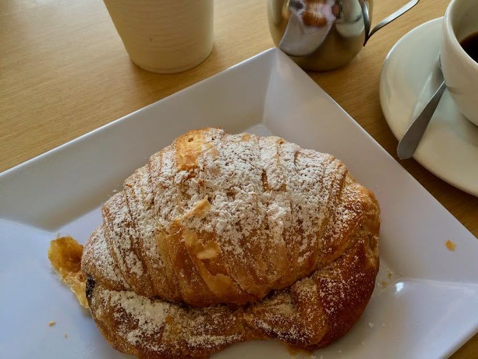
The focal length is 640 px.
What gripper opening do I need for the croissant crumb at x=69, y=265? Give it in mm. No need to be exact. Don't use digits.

Fourteen millimetres

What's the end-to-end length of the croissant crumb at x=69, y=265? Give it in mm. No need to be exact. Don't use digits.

Thirty-nine millimetres

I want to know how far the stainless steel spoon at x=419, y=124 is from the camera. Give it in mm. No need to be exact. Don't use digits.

Three hundred fifty-one millimetres

